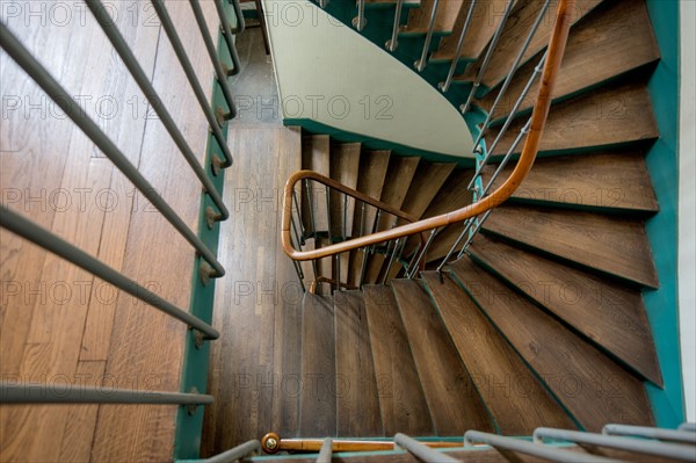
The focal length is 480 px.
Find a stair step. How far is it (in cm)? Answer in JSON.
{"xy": [559, 356], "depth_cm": 204.3}
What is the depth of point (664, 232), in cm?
192.6
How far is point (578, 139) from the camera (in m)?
2.098
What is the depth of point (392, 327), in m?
2.650
